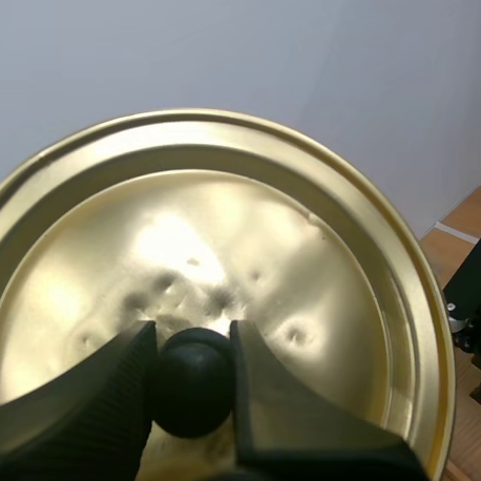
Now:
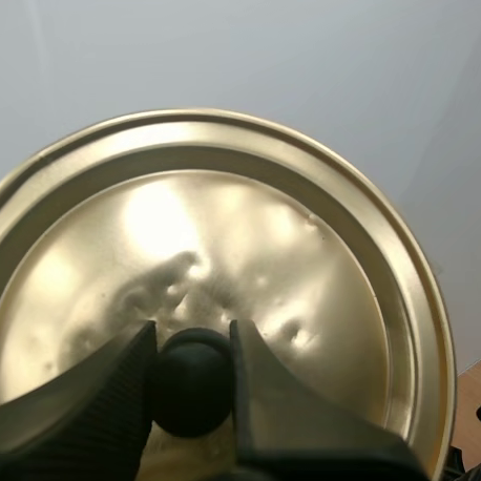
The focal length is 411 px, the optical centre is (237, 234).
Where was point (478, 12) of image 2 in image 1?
out of view
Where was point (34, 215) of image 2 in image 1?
moved
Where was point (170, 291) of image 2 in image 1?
moved
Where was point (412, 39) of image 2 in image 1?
out of view
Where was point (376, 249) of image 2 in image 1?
moved
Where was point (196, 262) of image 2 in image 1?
moved
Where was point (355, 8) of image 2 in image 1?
out of view
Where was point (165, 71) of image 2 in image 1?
out of view
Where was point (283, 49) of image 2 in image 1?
out of view
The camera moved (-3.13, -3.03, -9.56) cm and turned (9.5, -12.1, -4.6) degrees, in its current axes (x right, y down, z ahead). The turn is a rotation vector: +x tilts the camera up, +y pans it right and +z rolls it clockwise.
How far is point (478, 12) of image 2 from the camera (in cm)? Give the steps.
Same point in image 1: out of view, so can't triangulate
Depth by eye ~ 50.2 cm
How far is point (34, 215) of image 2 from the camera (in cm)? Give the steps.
Same point in image 1: it moved, so can't triangulate
Depth by eye ~ 13.9 cm
